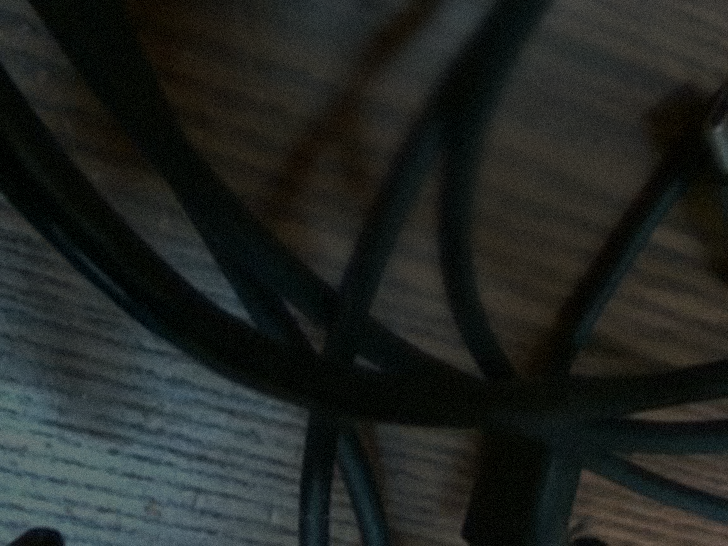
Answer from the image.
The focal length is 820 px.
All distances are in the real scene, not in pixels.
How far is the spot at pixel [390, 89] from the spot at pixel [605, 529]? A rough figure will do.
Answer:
80 millimetres
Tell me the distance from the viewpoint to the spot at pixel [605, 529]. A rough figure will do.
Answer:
132 millimetres
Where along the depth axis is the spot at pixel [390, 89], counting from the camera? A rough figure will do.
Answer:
97 millimetres
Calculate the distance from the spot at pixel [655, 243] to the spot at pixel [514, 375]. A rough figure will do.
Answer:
26 millimetres
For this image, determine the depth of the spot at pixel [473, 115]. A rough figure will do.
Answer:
96 millimetres
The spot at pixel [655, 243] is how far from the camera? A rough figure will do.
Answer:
112 millimetres
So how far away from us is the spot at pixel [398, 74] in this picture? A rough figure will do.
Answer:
97 millimetres
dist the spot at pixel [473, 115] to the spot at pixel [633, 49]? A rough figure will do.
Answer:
22 millimetres
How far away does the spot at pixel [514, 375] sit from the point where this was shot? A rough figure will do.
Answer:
112 millimetres
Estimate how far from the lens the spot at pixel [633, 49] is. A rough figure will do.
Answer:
100 millimetres
